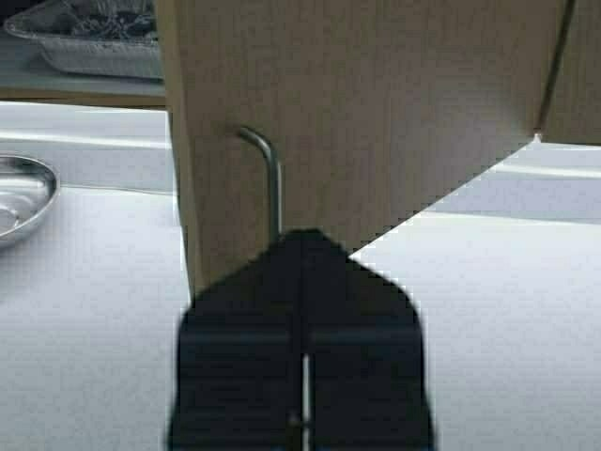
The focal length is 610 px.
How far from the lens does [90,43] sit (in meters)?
0.649

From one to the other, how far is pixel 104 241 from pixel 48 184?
6.18 inches

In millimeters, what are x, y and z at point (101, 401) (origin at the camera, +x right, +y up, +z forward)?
(-258, -223, 696)

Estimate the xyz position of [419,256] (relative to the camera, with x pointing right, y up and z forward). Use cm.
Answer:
(14.3, -7.1, 91.9)

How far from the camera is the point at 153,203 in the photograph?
1017mm

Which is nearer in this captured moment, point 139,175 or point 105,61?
point 105,61

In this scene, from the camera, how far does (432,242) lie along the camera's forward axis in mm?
947

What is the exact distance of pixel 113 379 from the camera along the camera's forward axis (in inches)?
28.47

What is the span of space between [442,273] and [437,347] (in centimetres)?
14.4

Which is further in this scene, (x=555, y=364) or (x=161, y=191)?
(x=161, y=191)

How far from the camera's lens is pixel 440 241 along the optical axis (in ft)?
3.115

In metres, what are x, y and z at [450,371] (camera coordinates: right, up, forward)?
(0.154, -0.200, 0.741)

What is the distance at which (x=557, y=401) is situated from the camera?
709 millimetres

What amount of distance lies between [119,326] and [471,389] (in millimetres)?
455

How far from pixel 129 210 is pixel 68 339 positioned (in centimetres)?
28.1

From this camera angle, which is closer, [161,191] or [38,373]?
[38,373]

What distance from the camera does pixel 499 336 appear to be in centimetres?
79.0

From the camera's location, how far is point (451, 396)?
2.336ft

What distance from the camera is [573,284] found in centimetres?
87.5

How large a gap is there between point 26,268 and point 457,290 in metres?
0.626

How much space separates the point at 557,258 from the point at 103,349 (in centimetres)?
66.2
